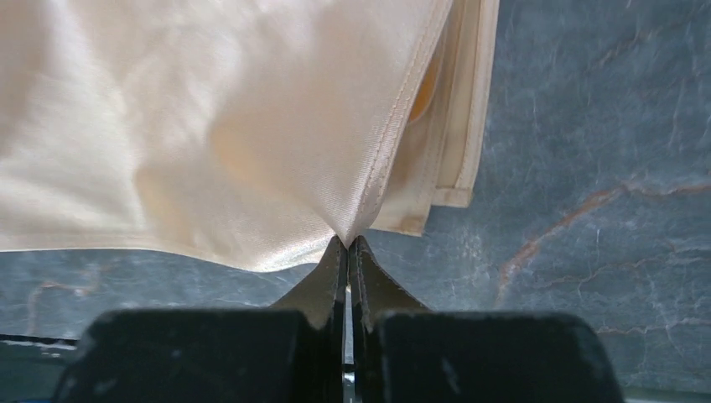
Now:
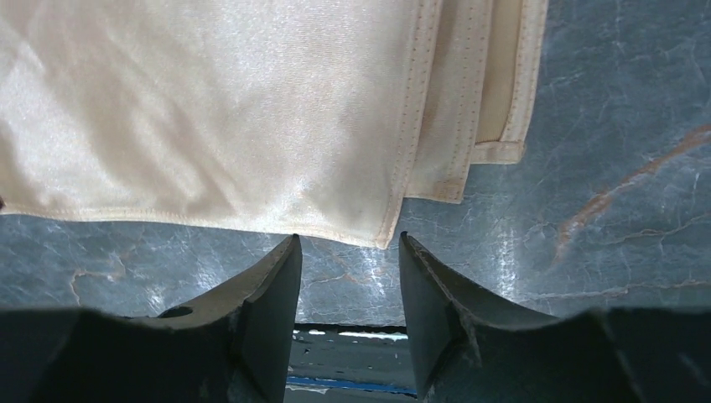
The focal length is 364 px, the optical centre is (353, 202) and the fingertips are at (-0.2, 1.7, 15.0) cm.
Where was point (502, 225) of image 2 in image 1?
[455, 263]
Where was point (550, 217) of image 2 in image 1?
[493, 258]
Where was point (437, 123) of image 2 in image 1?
[408, 168]
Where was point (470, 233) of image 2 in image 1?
[428, 269]
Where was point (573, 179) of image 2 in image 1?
[510, 226]
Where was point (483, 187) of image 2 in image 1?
[441, 227]
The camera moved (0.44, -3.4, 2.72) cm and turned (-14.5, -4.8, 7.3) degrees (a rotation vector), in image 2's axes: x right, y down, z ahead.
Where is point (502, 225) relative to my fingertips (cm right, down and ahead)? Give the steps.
Same point in image 1: (455, 263)
Lens distortion: small
Without the rotation = (455, 263) rotated by (14.5, 4.8, -7.3) degrees = (489, 155)
Disparity in y = 155 − 225 = -70 px
Pixels from centre = 155 − 202 = -47 px
Depth = (focal length × move down − pixels from centre × move ahead) / disparity = (364 × (-3.4) − (-47) × 2.72) / (-70) = (-1237.6 − (-127.84)) / (-70) = -1109.76 / (-70) = 15.9 cm
Right of the camera = (x − centre x) × depth / focal length = (502 − 353) × 15.9 / 364 = 6.5 cm
Down from the camera = (y − centre y) × depth / focal length = (225 − 202) × 15.9 / 364 = 1.0 cm
Offset = (right, down, depth) − fingertips = (6.5, 1.0, 15.9) − (-0.2, 1.7, 15.0) = (6.7, -0.7, 0.9) cm
Would closing now pinch that exact spot? no
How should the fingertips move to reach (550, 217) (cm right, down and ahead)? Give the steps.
Same point in image 1: (493, 258)
Lens distortion: small
Without the rotation = (493, 258) rotated by (14.5, 4.8, -7.3) degrees = (530, 145)
Disparity in y = 145 − 217 = -72 px
Pixels from centre = 145 − 202 = -57 px
Depth = (focal length × move down − pixels from centre × move ahead) / disparity = (364 × (-3.4) − (-57) × 2.72) / (-72) = (-1237.6 − (-155.04)) / (-72) = -1082.56 / (-72) = 15.0 cm
Right of the camera = (x − centre x) × depth / focal length = (550 − 353) × 15.0 / 364 = 8.1 cm
Down from the camera = (y − centre y) × depth / focal length = (217 − 202) × 15.0 / 364 = 0.6 cm
Offset = (right, down, depth) − fingertips = (8.1, 0.6, 15.0) − (-0.2, 1.7, 15.0) = (8.3, -1.1, 0.0) cm
Would closing now pinch that exact spot? no
